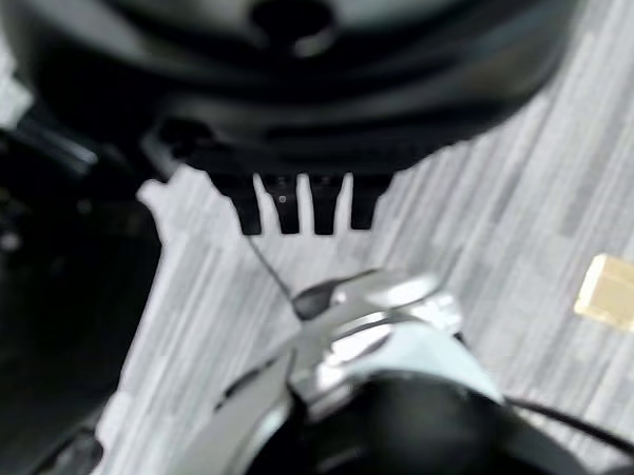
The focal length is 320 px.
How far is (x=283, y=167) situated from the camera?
0.250 ft

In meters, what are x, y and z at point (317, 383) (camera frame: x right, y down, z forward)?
(0.000, 0.043, 0.092)

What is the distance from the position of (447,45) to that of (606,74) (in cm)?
88.4

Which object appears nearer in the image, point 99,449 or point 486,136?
point 99,449

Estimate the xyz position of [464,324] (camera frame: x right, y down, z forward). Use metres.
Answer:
(0.304, 0.180, 0.646)

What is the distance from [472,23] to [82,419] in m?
0.09

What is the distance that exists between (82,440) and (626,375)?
37.08 inches

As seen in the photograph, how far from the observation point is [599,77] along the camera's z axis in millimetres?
650

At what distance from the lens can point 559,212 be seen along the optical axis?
2.138 ft

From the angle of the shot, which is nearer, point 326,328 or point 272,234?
point 326,328

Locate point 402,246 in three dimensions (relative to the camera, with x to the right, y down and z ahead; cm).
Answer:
(17.4, 2.0, 64.4)

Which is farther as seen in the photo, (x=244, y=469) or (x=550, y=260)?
(x=550, y=260)

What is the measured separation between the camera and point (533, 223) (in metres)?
0.65

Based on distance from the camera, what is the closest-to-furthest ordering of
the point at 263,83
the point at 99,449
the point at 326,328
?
the point at 263,83 < the point at 99,449 < the point at 326,328

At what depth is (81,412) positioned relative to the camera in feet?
0.18

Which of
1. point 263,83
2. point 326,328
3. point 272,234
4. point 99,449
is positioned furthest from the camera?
point 272,234

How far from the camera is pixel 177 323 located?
25.97 inches

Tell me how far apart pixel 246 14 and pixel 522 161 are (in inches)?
29.67

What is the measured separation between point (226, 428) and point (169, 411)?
693 mm

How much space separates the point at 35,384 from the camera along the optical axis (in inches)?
1.85

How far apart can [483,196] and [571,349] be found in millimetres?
368

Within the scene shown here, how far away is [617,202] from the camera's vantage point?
64.9 centimetres

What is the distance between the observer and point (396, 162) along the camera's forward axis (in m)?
0.07
